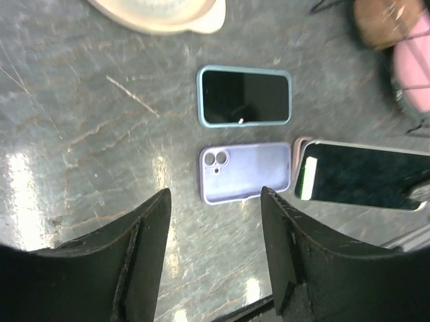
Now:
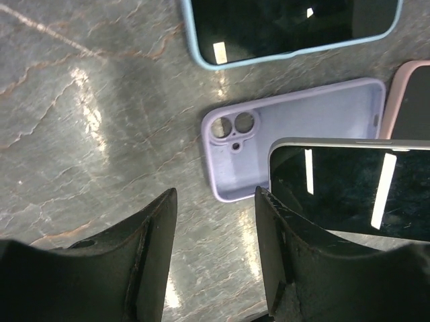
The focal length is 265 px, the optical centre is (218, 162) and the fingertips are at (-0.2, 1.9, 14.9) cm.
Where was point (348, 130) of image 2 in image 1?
[274, 170]
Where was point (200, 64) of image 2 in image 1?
[202, 122]
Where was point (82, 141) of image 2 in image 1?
[137, 155]
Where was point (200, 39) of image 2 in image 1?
[204, 111]
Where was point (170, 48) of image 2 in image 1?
[188, 115]
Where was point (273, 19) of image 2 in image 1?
[237, 107]
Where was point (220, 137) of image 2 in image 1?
[208, 165]
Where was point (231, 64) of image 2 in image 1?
[217, 125]
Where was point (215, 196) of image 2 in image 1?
[204, 201]
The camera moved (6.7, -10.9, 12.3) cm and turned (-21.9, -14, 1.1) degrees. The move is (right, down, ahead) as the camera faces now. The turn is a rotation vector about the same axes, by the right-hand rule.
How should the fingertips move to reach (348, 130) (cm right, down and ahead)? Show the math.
In image 1: (274, 170)
Lens distortion: small
With the camera's turn undone = (274, 170) rotated by (21.9, 14, -1.1) degrees = (354, 58)
Disparity in y = 58 - 130 = -72 px
Pixels from centre = 58 - 162 = -104 px
Depth = (focal length × move down - pixels from centre × move ahead) / disparity = (265 × (-10.9) - (-104) × 12.3) / (-72) = (-2888.5 - (-1279.2)) / (-72) = -1609.3 / (-72) = 22.4 cm
Right of the camera = (x - centre x) × depth / focal length = (348 - 218) × 22.4 / 265 = 11.0 cm
Down from the camera = (y - centre y) × depth / focal length = (130 - 162) × 22.4 / 265 = -2.7 cm
From the fingertips = (right, down, depth) - fingertips = (11.0, -2.7, 22.4) - (-0.2, 1.9, 14.9) = (11.2, -4.6, 7.5) cm
Is that point where the fingertips would close? no
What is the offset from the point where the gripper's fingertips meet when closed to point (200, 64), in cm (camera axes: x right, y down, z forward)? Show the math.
In image 1: (202, 122)
Lens distortion: small
With the camera's turn undone = (202, 122) rotated by (21.9, 14, -1.1) degrees = (269, 3)
Disparity in x = 269 - 200 = 69 px
Pixels from centre = 269 - 218 = 51 px
Depth = (focal length × move right - pixels from centre × move ahead) / disparity = (265 × 6.7 - 51 × 12.3) / 69 = (1775.5 - 627.3) / 69 = 1148.2 / 69 = 16.6 cm
Right of the camera = (x - centre x) × depth / focal length = (200 - 218) × 16.6 / 265 = -1.1 cm
Down from the camera = (y - centre y) × depth / focal length = (64 - 162) × 16.6 / 265 = -6.1 cm
From the fingertips = (right, down, depth) - fingertips = (-1.1, -6.1, 16.6) - (-0.2, 1.9, 14.9) = (-0.9, -8.0, 1.7) cm
Is that point where the fingertips would close? no
